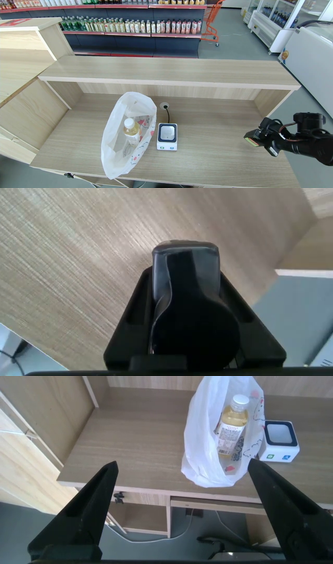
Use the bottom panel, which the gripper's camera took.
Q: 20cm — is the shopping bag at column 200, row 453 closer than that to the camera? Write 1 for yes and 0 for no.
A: 0
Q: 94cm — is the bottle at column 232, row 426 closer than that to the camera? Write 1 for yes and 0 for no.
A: 1
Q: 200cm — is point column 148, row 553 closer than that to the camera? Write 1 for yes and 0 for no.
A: 1
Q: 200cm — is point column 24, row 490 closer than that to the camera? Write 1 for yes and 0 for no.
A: 1
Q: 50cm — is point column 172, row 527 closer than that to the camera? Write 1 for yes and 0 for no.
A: 0
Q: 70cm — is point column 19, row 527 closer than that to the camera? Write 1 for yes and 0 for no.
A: 0
